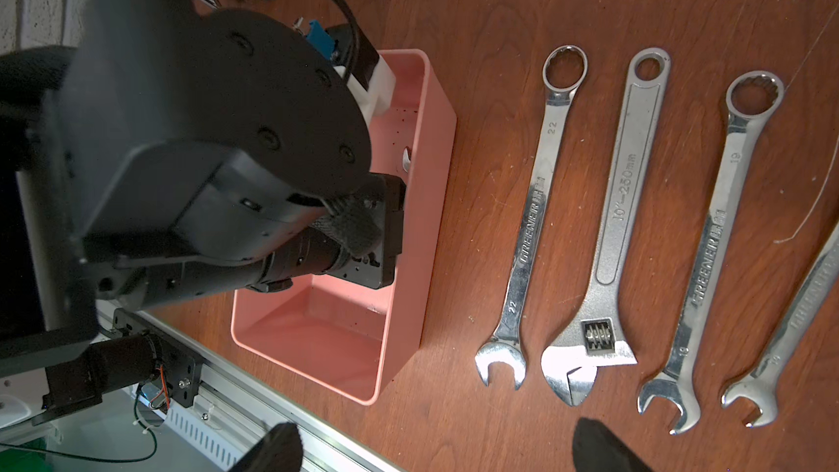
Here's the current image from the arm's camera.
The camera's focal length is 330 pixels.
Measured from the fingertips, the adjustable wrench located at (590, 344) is 18.8 cm away.
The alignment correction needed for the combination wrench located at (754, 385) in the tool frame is 20.2 cm right and 7.9 cm down.
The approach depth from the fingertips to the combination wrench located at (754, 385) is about 9.7 cm.
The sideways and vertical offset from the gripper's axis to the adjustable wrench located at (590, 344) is 10.8 cm right and 7.8 cm down.
